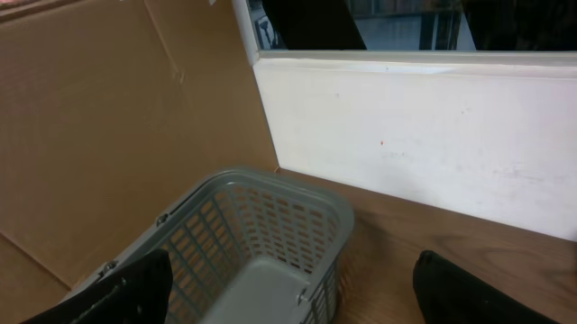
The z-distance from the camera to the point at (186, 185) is 27 inches.
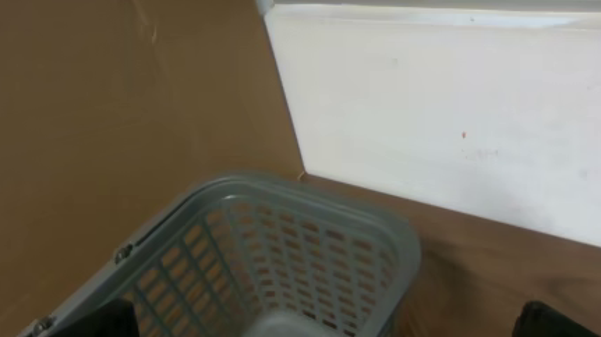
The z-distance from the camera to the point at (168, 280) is 21 inches.
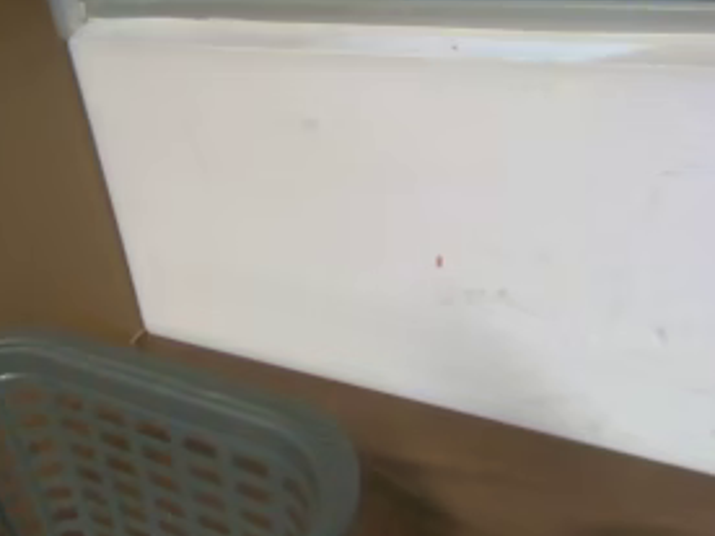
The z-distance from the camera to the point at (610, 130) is 25 inches.
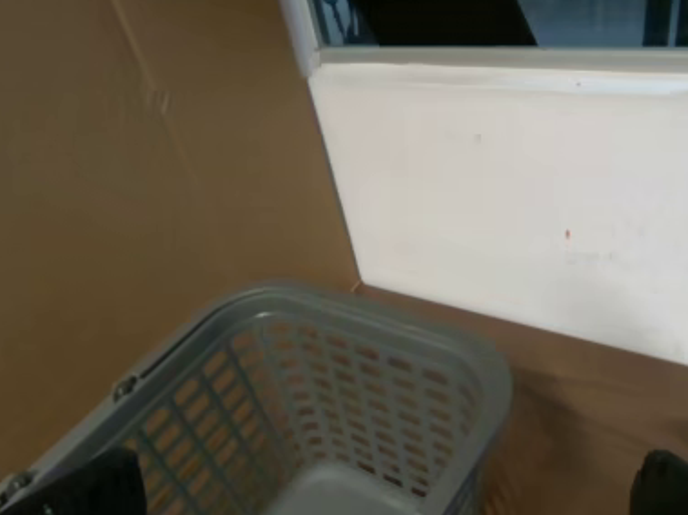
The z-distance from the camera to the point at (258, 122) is 29 inches.
